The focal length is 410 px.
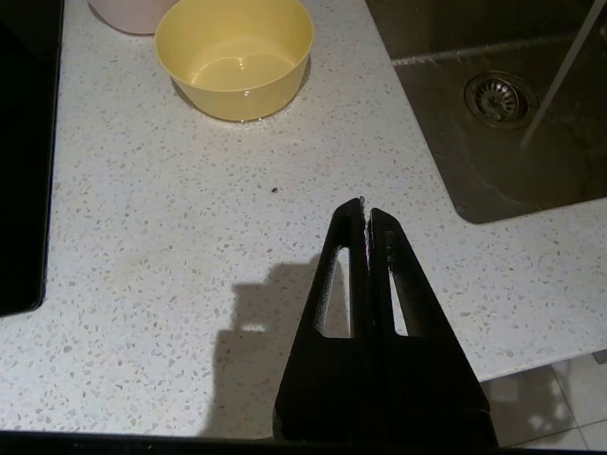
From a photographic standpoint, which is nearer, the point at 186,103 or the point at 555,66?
the point at 186,103

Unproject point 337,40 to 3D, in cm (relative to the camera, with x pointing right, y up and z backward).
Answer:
(3.1, 16.7, -36.5)

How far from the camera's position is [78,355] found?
0.847ft

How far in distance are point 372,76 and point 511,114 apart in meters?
0.36

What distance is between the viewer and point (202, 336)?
25.9 cm

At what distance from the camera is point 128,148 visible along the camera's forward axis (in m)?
0.33

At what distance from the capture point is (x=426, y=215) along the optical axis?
28.5cm

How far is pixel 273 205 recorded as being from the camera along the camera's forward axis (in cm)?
29.8

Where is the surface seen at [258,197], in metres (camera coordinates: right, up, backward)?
(-0.032, 0.022, -0.302)

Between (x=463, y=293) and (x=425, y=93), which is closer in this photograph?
(x=463, y=293)

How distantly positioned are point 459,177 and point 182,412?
0.46 m

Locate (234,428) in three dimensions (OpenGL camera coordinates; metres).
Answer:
(-0.040, -0.116, -0.235)

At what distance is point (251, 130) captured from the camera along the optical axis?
0.33 meters

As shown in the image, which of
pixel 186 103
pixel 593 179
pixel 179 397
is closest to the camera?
pixel 179 397

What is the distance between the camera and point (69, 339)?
26.3 cm

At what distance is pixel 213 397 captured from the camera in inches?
9.57

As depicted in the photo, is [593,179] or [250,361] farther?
[593,179]

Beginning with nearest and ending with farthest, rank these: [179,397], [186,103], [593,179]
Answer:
[179,397] < [186,103] < [593,179]

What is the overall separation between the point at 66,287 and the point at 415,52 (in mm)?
599

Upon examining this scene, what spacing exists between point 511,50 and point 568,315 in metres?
0.57

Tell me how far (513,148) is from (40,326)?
0.59 metres

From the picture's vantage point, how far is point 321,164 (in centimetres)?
31.1

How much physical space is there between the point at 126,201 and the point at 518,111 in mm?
565
